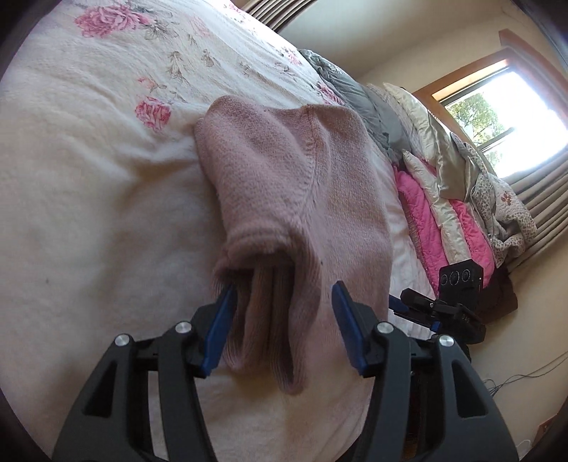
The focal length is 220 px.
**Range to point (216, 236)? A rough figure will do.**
I'd estimate 15 cm.

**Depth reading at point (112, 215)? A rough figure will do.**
About 9 cm from the camera.

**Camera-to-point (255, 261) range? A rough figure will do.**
10 cm from the camera.

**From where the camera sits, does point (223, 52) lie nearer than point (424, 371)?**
No

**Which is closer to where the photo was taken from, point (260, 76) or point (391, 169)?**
Point (260, 76) is nearer the lens.

